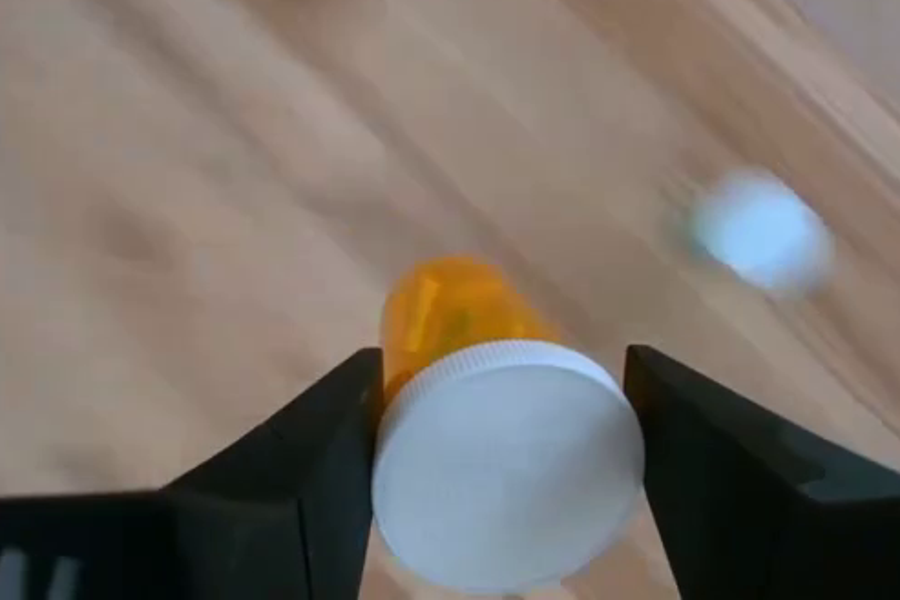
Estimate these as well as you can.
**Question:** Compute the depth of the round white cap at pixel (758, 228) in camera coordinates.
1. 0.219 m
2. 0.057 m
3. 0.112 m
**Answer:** 1. 0.219 m

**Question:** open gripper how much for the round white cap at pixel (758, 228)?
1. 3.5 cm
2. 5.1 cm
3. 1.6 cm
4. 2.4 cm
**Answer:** 1. 3.5 cm

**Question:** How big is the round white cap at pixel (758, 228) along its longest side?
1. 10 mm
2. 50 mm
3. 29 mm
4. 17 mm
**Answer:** 2. 50 mm

